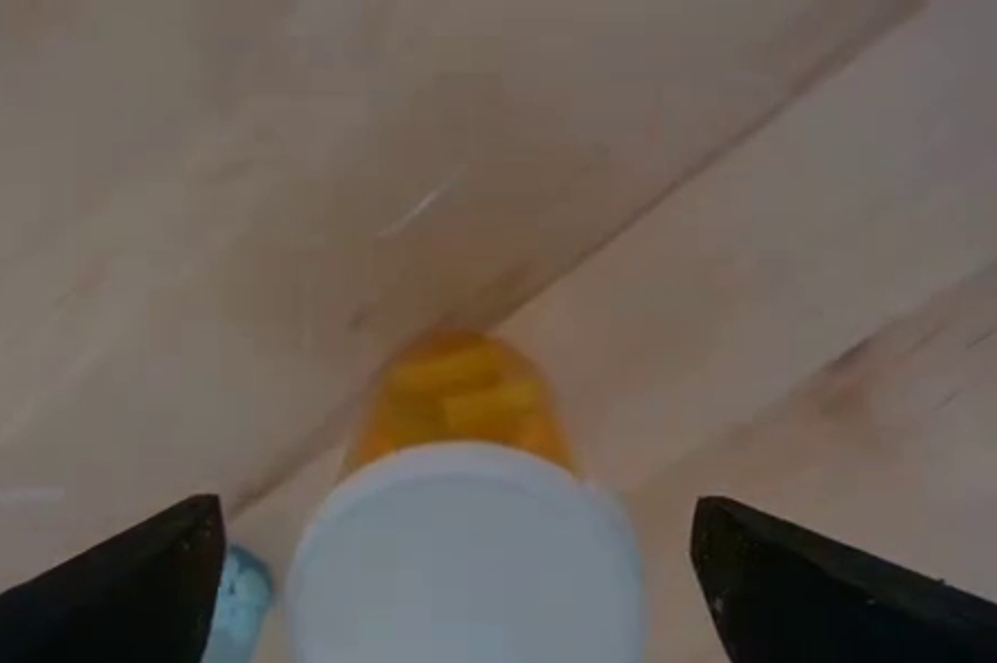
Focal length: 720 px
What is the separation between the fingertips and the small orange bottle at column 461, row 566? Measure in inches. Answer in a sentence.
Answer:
I estimate 0.7 inches.
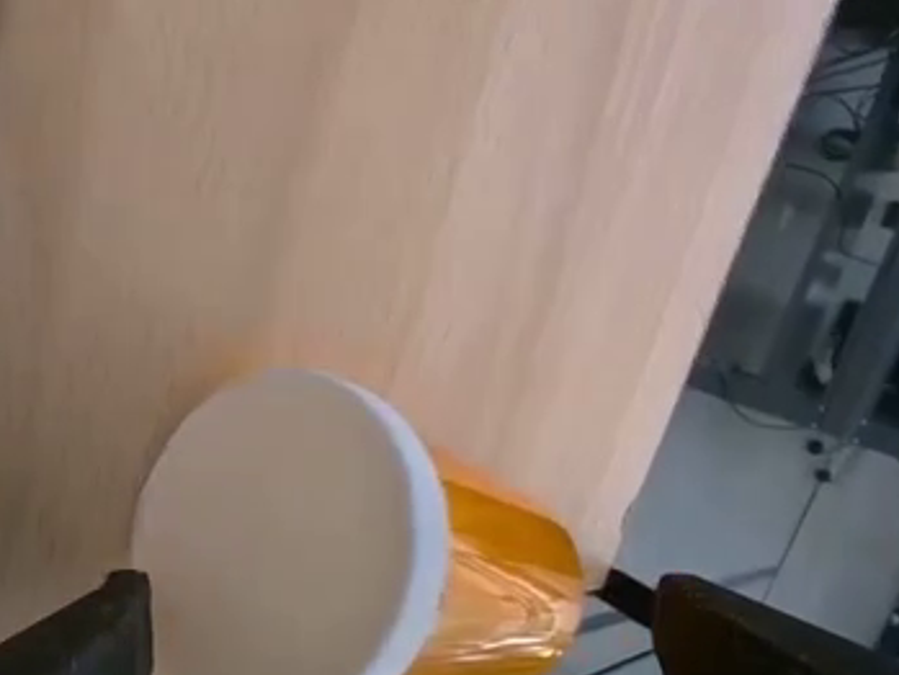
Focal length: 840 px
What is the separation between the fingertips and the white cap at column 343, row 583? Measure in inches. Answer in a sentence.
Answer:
I estimate 0.5 inches.
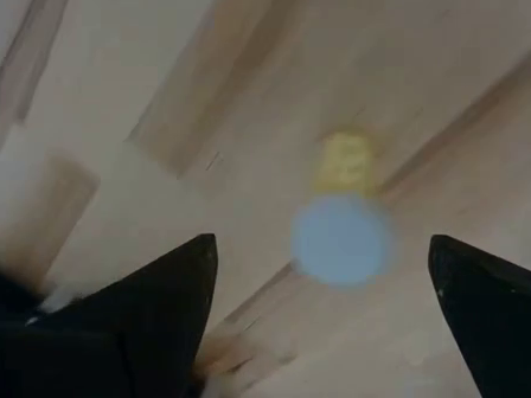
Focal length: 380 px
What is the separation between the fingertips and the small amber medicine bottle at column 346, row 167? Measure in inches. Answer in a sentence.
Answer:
I estimate 2.2 inches.
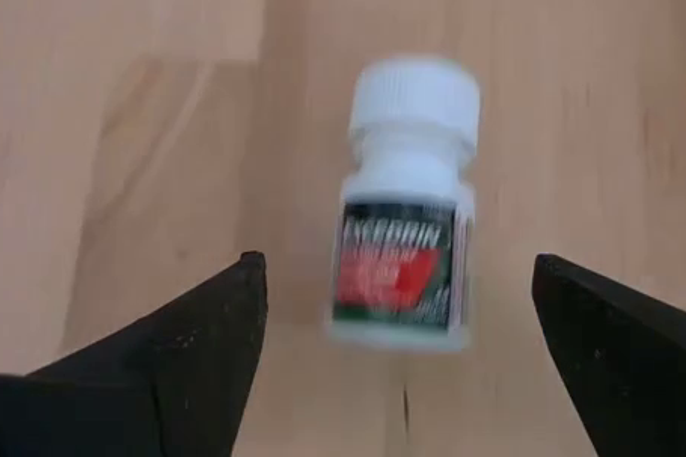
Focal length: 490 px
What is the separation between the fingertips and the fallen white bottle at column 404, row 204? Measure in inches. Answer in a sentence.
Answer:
I estimate 0.6 inches.
